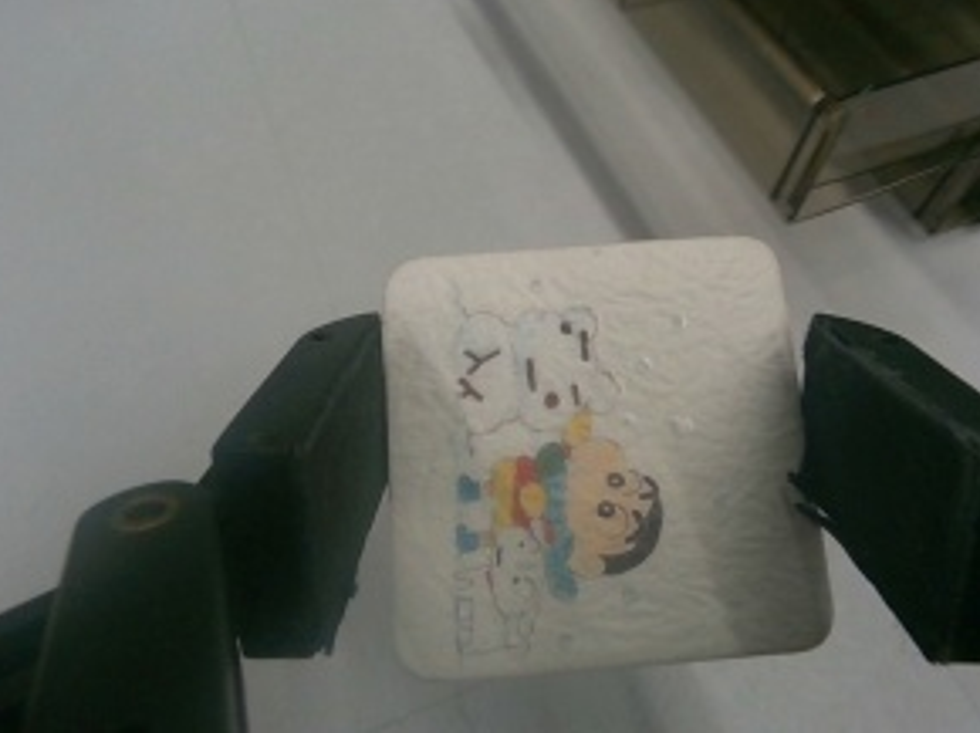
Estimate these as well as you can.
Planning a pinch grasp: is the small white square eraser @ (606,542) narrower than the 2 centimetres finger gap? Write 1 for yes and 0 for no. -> 0
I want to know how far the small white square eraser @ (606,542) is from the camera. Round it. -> 9 centimetres.
